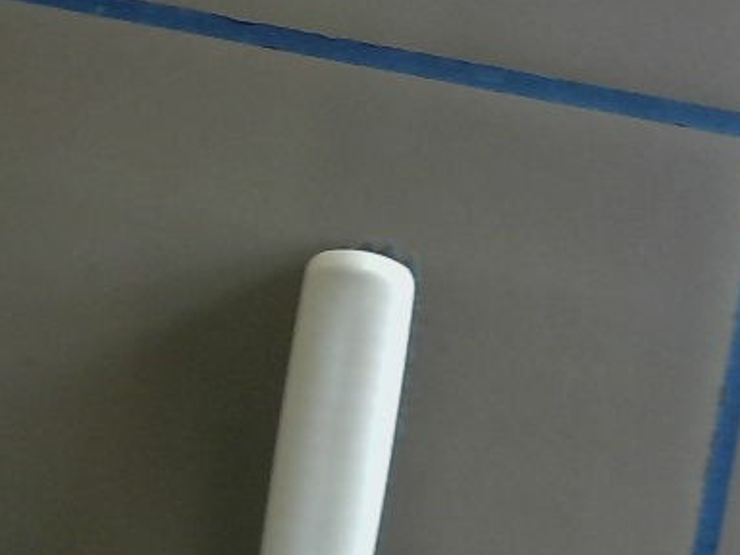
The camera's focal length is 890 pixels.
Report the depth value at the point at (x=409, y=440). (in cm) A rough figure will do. 37
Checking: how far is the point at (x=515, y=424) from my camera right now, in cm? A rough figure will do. 36
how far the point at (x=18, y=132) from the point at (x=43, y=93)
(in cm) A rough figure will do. 2
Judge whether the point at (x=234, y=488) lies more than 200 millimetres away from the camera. yep
